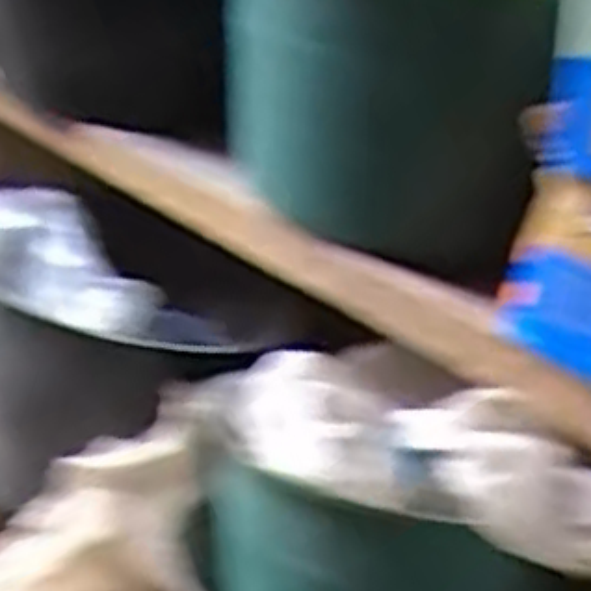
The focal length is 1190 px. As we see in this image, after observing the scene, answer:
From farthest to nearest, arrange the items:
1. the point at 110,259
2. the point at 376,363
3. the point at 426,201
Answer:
the point at 110,259 > the point at 376,363 > the point at 426,201

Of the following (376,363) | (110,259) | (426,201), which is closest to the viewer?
(426,201)

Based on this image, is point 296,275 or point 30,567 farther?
point 30,567

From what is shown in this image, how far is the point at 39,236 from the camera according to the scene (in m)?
0.906

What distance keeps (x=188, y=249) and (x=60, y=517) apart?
273mm

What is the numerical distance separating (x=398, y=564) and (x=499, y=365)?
129 mm

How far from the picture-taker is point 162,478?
0.811 metres

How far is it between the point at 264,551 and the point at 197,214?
8.81 inches

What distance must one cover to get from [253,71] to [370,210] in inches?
4.15

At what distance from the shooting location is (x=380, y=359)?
77.6cm

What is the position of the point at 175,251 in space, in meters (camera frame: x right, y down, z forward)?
(-0.100, -0.036, 0.993)

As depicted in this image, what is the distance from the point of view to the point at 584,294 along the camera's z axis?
55.1 cm

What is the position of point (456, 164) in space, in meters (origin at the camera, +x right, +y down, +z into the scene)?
(0.092, -0.075, 0.685)

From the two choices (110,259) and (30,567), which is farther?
(110,259)

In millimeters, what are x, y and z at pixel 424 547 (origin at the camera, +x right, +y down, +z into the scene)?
(68, 132, 623)

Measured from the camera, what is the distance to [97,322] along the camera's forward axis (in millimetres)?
880

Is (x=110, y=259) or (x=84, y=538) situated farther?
(x=110, y=259)

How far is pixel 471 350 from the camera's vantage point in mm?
612

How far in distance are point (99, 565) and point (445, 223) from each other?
0.379m

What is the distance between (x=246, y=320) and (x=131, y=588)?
267mm

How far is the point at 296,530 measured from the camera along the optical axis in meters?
0.656

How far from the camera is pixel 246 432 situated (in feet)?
2.342

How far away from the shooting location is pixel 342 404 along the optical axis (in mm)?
645
